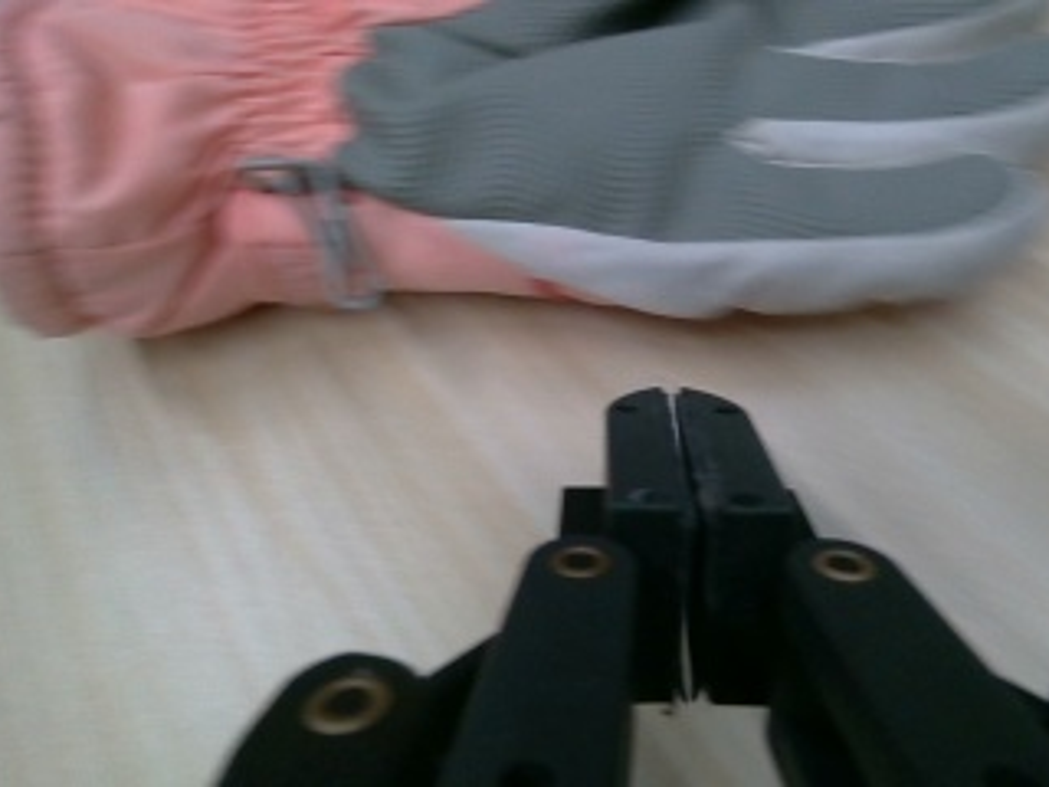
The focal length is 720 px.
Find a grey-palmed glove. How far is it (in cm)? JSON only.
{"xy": [712, 155], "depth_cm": 12.9}
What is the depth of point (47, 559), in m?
0.134
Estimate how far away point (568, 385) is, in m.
0.141
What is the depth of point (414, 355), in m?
0.148
